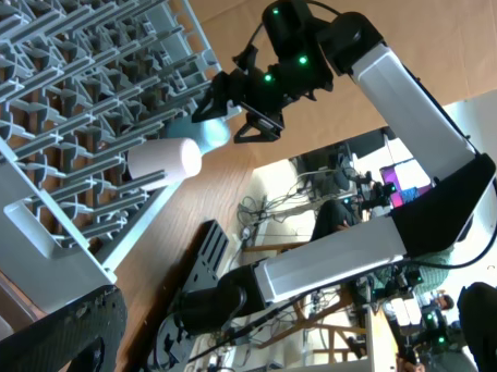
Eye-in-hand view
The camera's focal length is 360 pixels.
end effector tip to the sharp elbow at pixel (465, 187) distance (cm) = 35.0
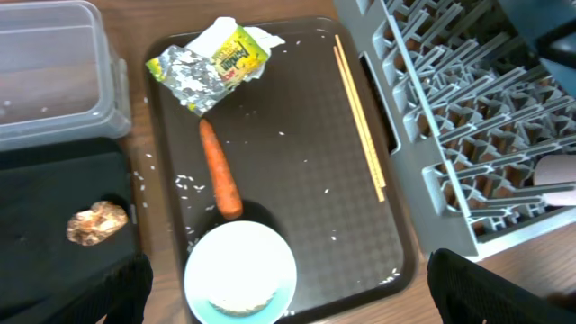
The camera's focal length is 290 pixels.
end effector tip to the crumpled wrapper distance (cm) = 35.7
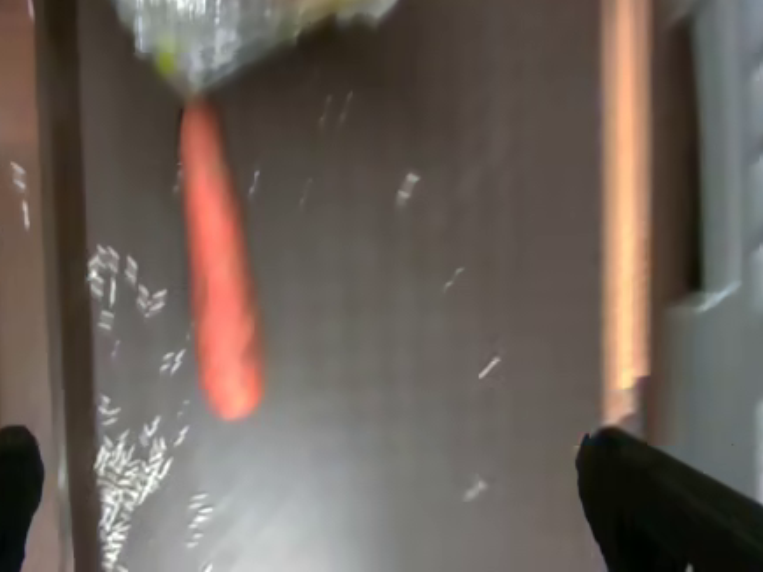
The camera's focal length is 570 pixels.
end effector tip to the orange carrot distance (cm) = 15.3
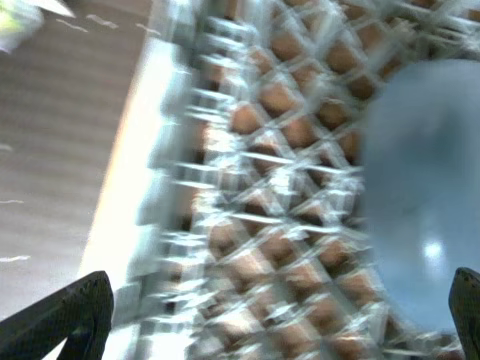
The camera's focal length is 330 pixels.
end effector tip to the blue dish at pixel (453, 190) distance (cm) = 12.9
